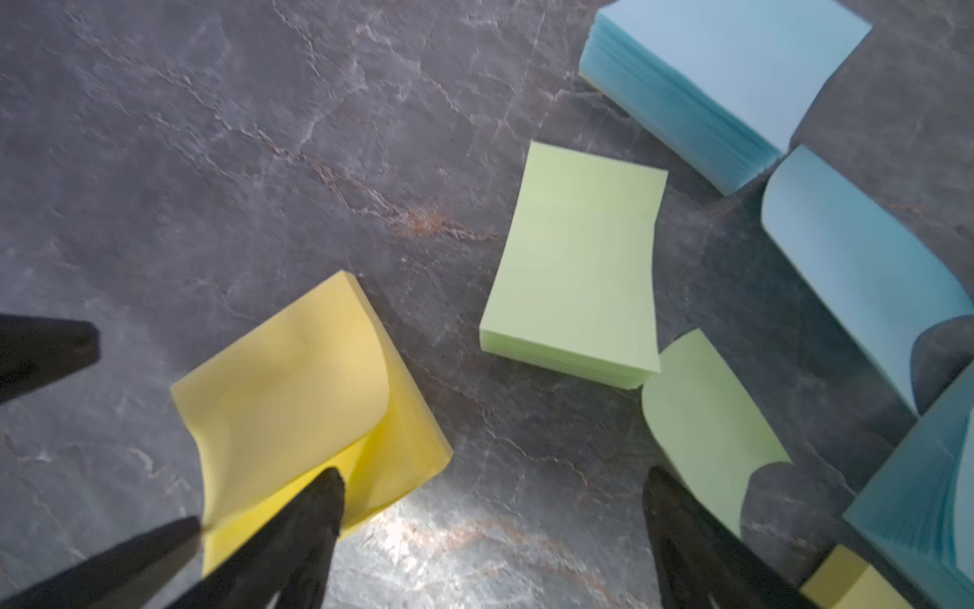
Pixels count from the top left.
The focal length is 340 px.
1. Could you check whether the gripper is right or left of the blue page near (888, 288) in this image?
left
2. As seen in the frame, on which horizontal side of the thin green page near (711, 430) are the fingertips?
left
3. Moving the curled yellow page near (387, 445) horizontally to reach the blue page near (888, 288): right or left?
right
4. If the robot picked up the thin green page near (711, 430) and carried it over to the blue page near (888, 288), would it move up or down in the image?
up
